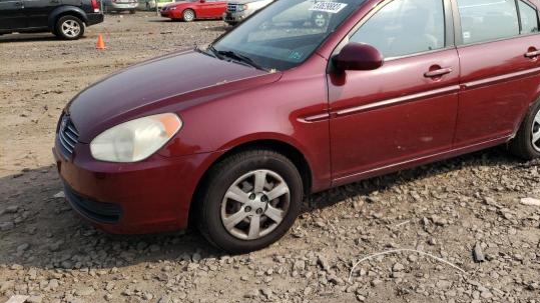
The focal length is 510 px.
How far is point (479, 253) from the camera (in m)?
3.289
